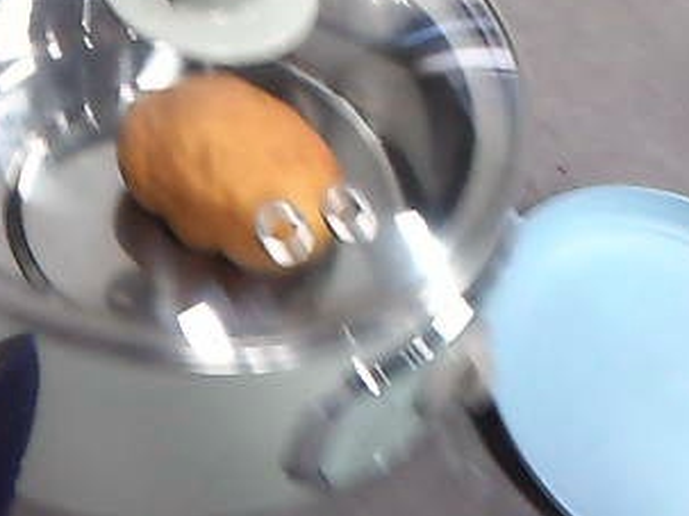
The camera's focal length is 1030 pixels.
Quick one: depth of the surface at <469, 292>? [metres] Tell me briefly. About 0.35 m.
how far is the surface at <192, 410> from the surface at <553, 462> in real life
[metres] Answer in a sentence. It comes to 0.19 m.
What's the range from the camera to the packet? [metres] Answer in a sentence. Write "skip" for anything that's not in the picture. skip
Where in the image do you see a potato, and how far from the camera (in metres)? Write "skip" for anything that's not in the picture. <228, 164>, 0.38 m
